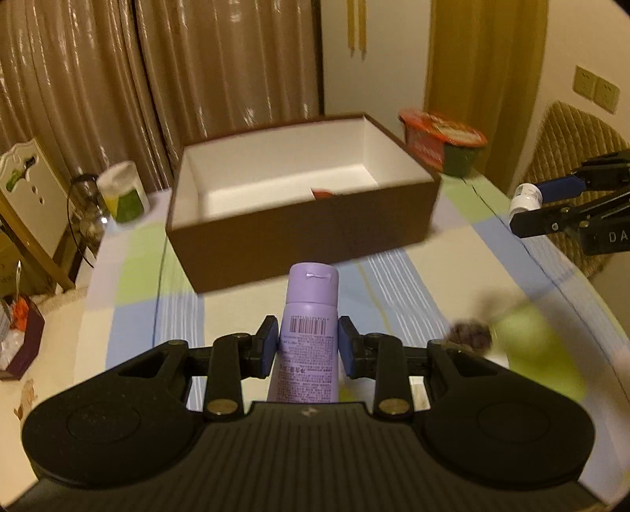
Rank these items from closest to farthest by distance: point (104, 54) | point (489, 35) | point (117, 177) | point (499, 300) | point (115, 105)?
point (499, 300) → point (117, 177) → point (489, 35) → point (104, 54) → point (115, 105)

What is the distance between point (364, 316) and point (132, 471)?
12.89 inches

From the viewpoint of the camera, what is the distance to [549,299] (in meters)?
0.328

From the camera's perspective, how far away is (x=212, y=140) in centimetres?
46.5

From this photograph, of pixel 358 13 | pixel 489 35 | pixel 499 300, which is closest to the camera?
pixel 499 300

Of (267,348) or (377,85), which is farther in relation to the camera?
(377,85)

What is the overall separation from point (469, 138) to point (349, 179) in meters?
0.263

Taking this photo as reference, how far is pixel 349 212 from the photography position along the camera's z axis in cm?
33.9

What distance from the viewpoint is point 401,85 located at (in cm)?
70.0

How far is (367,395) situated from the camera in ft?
0.897

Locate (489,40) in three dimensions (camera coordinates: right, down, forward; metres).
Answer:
(0.473, -0.556, 0.513)

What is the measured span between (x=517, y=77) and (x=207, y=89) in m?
1.268

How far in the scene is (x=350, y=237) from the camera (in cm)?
36.9

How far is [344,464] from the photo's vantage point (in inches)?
1.67

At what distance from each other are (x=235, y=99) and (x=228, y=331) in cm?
126.4

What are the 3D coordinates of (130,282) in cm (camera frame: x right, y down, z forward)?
(-27.4, 4.7, 38.7)

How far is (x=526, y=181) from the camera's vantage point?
781 millimetres

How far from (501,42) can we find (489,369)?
0.894 m

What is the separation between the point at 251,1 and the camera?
0.904 metres

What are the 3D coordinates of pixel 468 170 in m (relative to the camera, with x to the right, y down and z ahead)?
(0.330, -0.169, 0.532)

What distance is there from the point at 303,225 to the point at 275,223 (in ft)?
0.108

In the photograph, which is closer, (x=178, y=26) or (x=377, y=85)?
(x=377, y=85)
